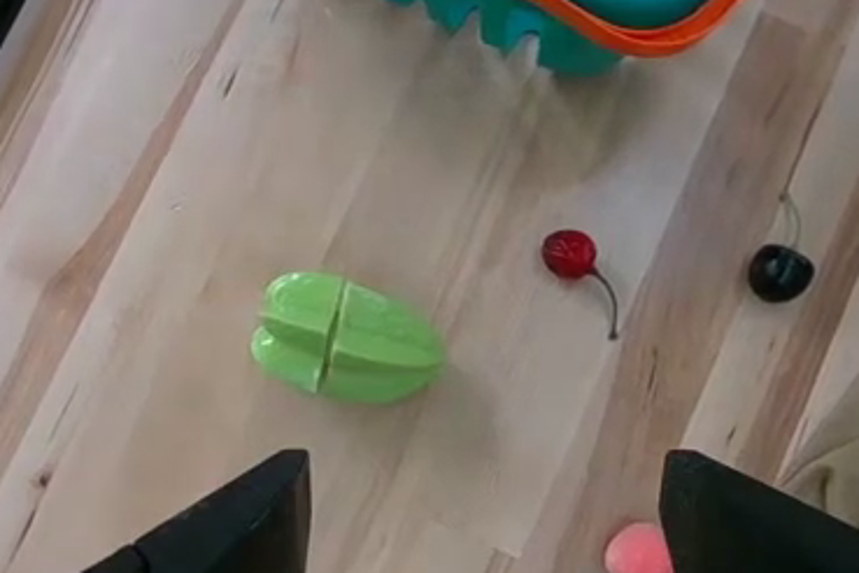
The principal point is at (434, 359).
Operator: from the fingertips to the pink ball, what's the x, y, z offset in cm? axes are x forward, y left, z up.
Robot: (19.4, -7.3, -6.3)
